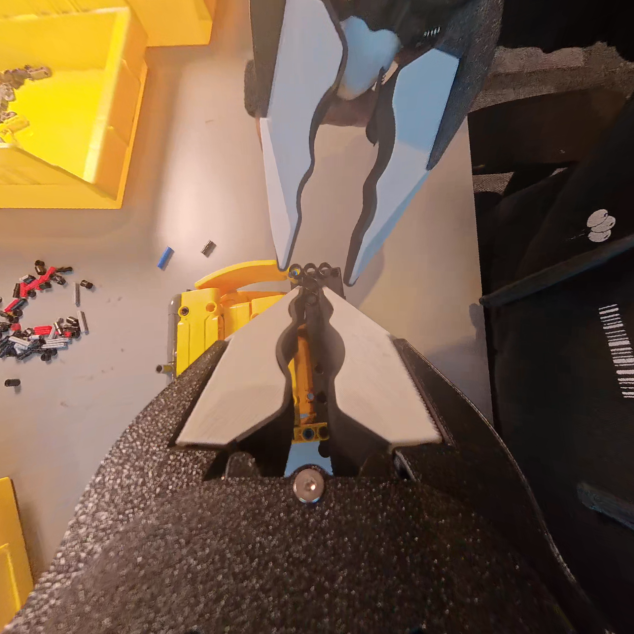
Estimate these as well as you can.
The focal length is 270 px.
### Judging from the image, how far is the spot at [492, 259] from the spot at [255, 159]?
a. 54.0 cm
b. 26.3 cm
b

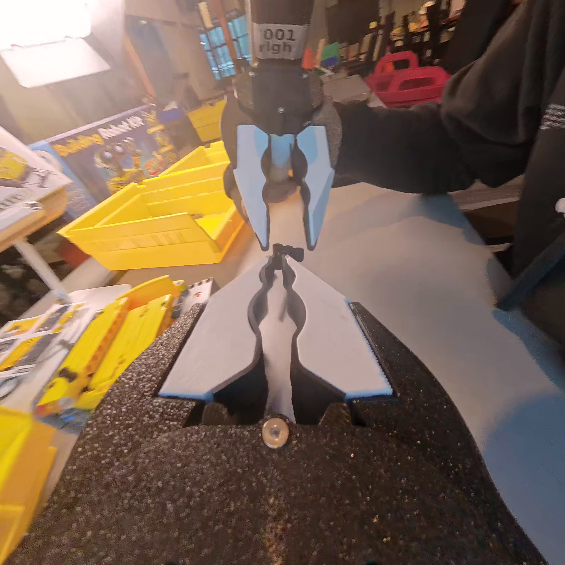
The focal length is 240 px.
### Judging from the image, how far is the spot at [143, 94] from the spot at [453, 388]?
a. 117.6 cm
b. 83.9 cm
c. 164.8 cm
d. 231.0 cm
b

